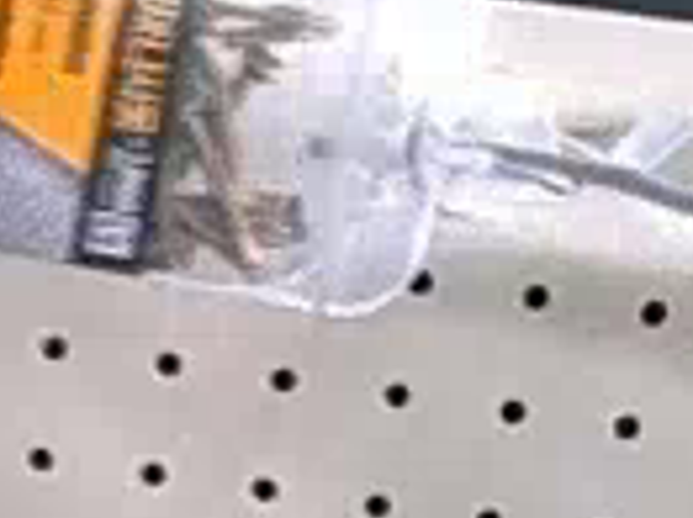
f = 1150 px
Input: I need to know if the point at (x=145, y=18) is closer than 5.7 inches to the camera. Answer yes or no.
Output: No
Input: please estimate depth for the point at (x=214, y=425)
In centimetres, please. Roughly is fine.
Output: 29 centimetres
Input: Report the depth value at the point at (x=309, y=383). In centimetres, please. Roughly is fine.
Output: 29 centimetres
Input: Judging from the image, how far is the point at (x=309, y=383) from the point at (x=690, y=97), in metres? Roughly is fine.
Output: 0.11 metres
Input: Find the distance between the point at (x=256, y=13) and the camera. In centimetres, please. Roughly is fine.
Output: 20 centimetres
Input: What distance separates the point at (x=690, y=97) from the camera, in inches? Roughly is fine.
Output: 12 inches
